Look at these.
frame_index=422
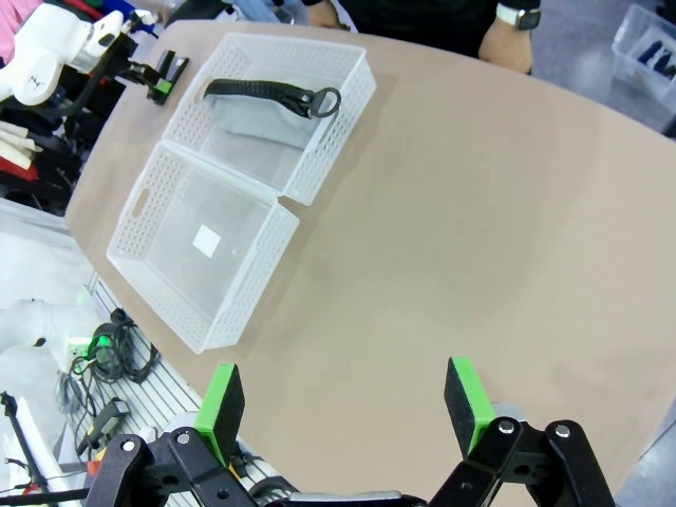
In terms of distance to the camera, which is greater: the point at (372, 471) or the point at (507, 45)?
The point at (507, 45).
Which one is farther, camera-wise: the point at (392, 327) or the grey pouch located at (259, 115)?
The grey pouch located at (259, 115).
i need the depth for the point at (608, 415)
Approx. 0.301 m.
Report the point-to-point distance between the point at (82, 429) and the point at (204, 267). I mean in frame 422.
Approx. 0.746 m.
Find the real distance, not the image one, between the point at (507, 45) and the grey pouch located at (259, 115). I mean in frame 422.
Approx. 0.403 m.
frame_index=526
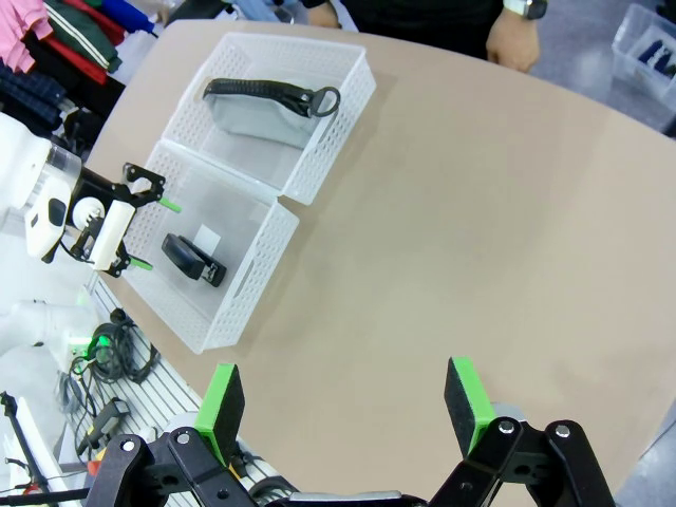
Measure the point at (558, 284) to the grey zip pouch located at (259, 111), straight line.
Approx. 0.439 m.
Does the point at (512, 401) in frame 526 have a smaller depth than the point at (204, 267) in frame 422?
Yep.
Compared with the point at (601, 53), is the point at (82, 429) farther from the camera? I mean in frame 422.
Nope.
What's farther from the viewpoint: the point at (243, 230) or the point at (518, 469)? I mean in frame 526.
The point at (243, 230).
